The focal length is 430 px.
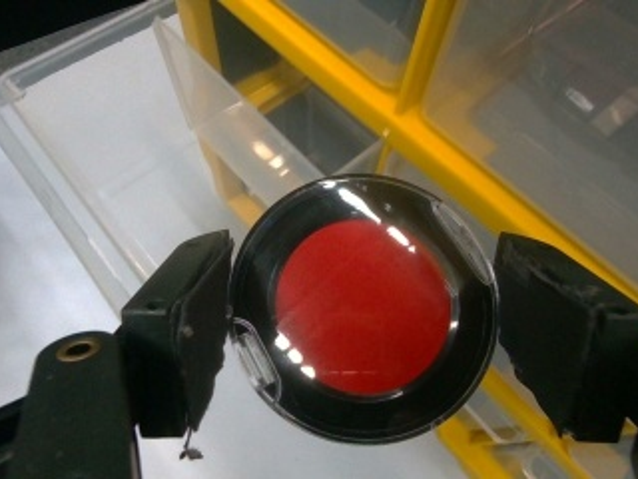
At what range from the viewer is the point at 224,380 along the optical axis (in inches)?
12.00

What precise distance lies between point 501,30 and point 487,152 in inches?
1.30

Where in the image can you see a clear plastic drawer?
[96,140]

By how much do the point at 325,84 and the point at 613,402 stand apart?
12.8 cm

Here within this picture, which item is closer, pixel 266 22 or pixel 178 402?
pixel 178 402

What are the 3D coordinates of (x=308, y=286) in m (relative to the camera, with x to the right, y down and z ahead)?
(-0.002, 0.009, 0.084)

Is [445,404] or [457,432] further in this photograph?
[457,432]

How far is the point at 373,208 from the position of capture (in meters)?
0.089

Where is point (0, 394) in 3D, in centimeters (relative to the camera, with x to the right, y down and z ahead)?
(-21.9, 10.6, 29.5)

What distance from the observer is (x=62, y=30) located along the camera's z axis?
1.257 metres

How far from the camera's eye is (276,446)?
0.287 m

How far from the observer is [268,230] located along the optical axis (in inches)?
3.49

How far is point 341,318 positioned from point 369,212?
0.022 m

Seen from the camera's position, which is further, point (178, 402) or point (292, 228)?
point (292, 228)

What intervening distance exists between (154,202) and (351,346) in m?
0.326

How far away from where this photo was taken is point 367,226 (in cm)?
8.8

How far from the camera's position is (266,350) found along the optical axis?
0.081 m

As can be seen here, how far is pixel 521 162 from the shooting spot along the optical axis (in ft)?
0.388
